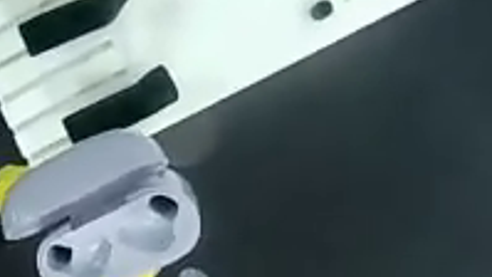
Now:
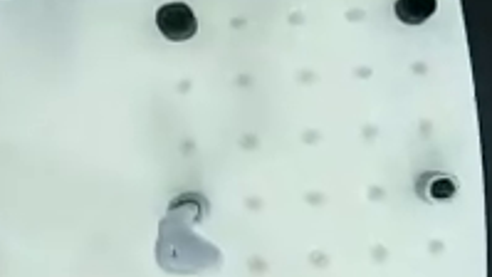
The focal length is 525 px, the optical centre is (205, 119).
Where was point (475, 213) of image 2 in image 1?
out of view
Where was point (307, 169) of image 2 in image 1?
out of view
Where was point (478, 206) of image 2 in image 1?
out of view
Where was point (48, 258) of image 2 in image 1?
out of view
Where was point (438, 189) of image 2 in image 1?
out of view
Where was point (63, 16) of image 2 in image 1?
out of view
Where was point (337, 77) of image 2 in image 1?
out of view
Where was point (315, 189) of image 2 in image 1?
out of view
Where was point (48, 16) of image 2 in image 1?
out of view
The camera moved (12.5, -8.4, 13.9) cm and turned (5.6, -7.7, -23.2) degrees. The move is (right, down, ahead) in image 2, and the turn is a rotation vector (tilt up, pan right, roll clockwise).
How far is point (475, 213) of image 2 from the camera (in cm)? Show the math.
Same point in image 1: out of view, so can't triangulate
Estimated depth ≈ 15.9 cm
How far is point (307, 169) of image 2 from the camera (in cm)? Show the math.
Same point in image 1: out of view, so can't triangulate
Estimated depth ≈ 16.6 cm
